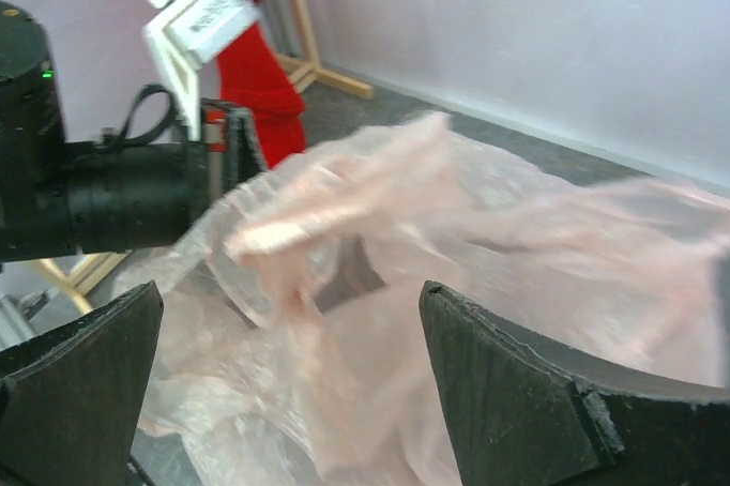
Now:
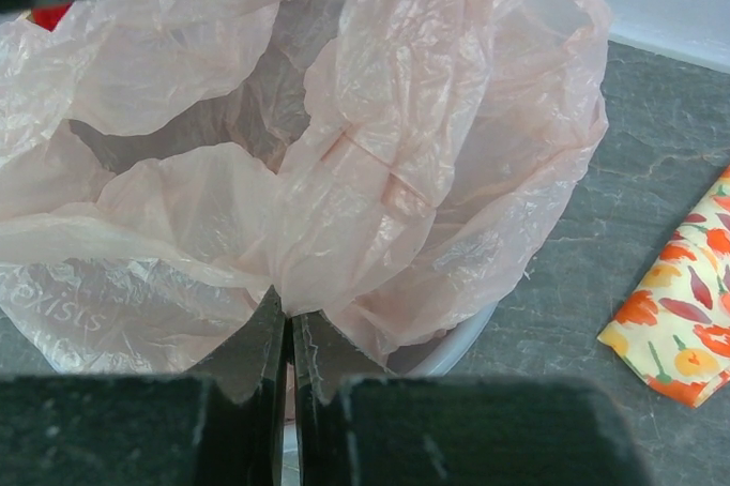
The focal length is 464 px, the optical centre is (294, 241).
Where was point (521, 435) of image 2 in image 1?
on the gripper
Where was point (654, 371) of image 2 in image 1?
out of view
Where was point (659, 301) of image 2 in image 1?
out of view
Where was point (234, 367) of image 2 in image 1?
on the gripper
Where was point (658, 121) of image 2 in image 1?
out of view
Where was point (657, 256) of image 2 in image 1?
out of view
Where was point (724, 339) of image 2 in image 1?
out of view
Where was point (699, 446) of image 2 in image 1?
out of view
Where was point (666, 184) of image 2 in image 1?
out of view
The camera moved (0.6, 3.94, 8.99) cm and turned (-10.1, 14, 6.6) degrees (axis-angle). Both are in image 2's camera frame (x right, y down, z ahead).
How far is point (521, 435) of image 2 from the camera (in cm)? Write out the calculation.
Same point in image 1: it moves with the camera, so can't triangulate
Depth by eye ≈ 3.1 cm
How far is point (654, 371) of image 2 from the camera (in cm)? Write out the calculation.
Same point in image 1: out of view, so can't triangulate
Depth by eye ≈ 38.2 cm
